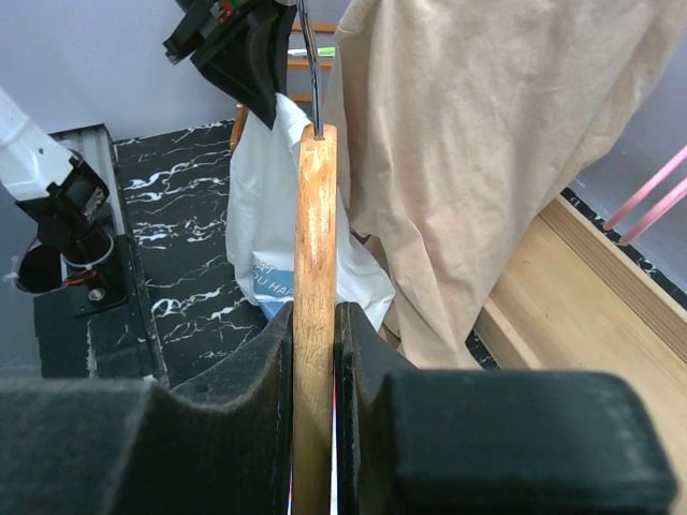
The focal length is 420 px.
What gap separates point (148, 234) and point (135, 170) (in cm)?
15.6

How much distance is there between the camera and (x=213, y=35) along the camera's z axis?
0.913 ft

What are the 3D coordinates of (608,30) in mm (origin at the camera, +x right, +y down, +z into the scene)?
(260, -228, 412)

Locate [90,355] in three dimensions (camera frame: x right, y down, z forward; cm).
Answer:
(-30.5, 11.3, 50.4)

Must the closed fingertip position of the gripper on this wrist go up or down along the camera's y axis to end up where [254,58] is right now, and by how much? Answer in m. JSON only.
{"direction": "up", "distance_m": 0.159}

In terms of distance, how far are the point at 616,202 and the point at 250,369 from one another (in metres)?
0.770

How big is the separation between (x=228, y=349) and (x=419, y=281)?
25.1 centimetres

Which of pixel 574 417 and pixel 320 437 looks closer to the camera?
pixel 574 417

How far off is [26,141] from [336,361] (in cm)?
49.2

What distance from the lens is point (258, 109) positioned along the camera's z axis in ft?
1.145

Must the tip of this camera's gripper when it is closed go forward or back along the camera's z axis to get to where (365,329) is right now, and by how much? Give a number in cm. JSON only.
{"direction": "back", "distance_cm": 3.8}

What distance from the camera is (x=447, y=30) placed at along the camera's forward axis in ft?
1.095

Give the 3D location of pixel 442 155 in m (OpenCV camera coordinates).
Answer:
(0.096, -0.104, 0.410)

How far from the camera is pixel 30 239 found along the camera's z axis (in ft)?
2.000

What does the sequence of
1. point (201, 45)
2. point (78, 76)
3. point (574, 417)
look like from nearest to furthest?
1. point (574, 417)
2. point (201, 45)
3. point (78, 76)

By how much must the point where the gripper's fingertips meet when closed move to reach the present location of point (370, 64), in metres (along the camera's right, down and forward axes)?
(0.028, -0.166, 0.170)

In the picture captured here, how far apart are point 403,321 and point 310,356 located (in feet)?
1.215

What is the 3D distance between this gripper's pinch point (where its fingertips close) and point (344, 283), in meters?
0.322

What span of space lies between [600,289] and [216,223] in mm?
572

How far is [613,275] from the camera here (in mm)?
595

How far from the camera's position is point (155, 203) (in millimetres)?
666

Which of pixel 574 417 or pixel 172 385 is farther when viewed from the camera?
pixel 172 385

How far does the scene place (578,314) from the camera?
1.872ft

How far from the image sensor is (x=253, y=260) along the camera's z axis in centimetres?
49.2

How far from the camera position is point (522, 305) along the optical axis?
1.883 feet

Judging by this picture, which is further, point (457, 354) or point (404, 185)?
point (457, 354)

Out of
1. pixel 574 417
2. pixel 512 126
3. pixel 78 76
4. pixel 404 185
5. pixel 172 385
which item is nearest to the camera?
pixel 574 417
